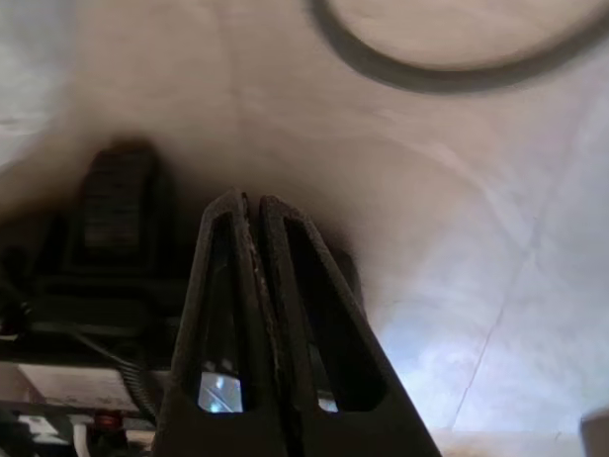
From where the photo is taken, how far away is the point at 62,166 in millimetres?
616

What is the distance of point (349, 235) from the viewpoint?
73.0 centimetres

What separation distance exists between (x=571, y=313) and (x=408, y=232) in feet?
0.93

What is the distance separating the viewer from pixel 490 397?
42.70 inches

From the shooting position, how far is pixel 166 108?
553 mm

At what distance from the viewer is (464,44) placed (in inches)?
20.46

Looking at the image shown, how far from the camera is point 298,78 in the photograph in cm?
52.8

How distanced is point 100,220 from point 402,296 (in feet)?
1.41

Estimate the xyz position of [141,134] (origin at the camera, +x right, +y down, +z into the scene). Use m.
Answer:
(-0.152, -0.088, 0.582)

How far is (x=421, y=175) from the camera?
2.155 ft

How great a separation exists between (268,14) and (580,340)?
679 millimetres

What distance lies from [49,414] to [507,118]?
48.1 cm

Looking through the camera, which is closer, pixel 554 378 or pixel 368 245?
pixel 368 245

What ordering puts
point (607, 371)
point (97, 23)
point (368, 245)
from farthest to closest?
1. point (607, 371)
2. point (368, 245)
3. point (97, 23)

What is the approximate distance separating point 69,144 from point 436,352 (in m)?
0.61

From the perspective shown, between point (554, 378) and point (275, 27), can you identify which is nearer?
point (275, 27)

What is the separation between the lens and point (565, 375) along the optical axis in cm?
101.5

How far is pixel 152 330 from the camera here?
0.47 meters

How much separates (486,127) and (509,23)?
0.12m

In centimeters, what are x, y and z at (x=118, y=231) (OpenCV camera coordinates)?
(-16.2, 0.3, 54.0)

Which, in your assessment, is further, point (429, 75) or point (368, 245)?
point (368, 245)

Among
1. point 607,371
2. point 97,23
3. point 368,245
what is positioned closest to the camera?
point 97,23

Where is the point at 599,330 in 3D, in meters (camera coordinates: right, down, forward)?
(0.384, 0.136, 0.907)
